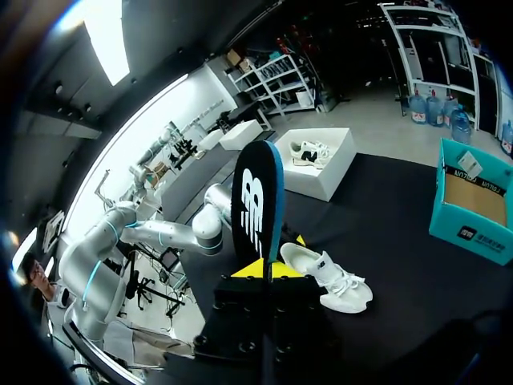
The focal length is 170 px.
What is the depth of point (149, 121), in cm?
321.3
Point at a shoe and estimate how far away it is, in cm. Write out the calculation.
Position in the image: (307, 152)
Endpoints: (309, 165), (310, 142)
Size in pixels = sqrt((310 - 309)^2 + (165 - 142)^2) = 23 px
Actual size: about 11.0 cm
Distance = focal length * actual size / size in pixels = 170 * 11.0 / 23 = 81.3 cm
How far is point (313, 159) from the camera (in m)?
0.765
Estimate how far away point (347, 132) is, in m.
0.597
